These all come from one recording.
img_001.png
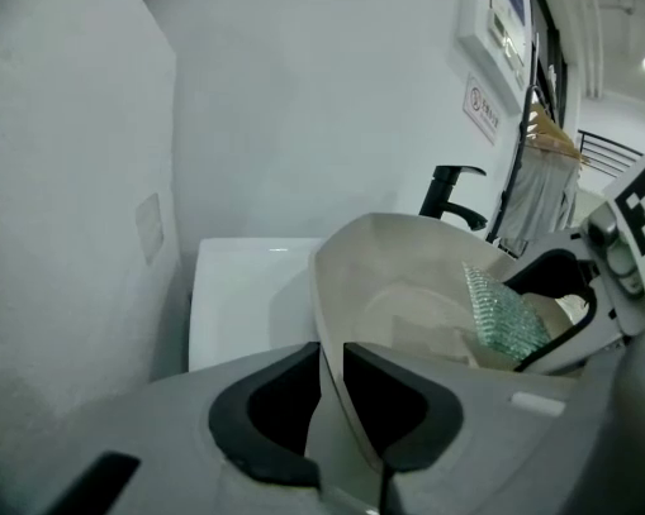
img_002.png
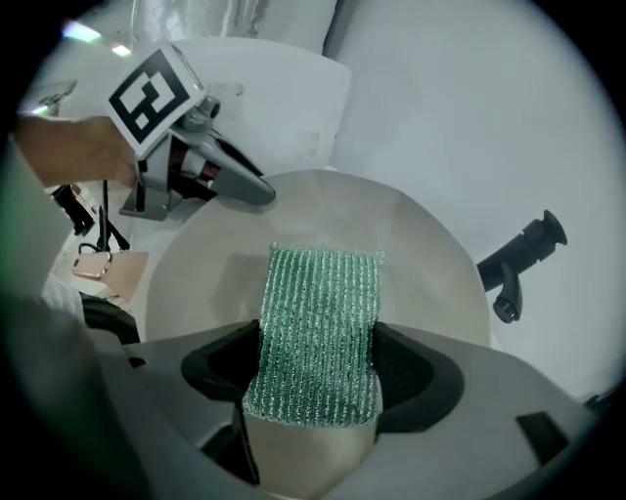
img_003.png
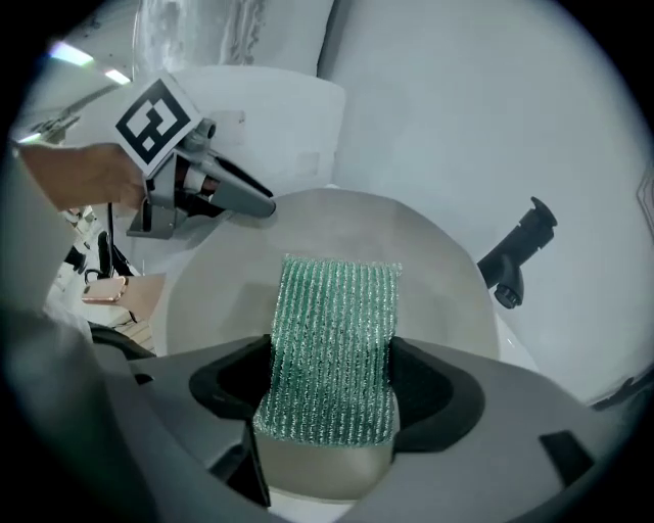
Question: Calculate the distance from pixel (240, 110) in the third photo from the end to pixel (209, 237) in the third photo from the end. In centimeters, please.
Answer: 17.8 centimeters

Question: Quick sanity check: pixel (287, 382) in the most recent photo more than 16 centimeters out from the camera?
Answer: No

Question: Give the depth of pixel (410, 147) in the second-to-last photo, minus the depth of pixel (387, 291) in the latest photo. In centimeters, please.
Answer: 11.8 centimeters

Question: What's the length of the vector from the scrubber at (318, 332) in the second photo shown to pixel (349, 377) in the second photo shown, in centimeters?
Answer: 3.3 centimeters

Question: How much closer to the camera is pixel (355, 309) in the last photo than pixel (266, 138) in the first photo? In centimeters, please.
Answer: 14.0 centimeters

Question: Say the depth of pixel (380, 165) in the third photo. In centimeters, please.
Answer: 29.1 centimeters

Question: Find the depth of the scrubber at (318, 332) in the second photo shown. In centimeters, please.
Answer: 7.7 centimeters

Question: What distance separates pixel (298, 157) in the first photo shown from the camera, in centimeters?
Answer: 25.8 centimeters

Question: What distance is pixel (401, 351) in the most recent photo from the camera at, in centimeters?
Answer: 6.5 centimeters

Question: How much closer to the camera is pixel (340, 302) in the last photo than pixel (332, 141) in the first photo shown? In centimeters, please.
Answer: 17.6 centimeters

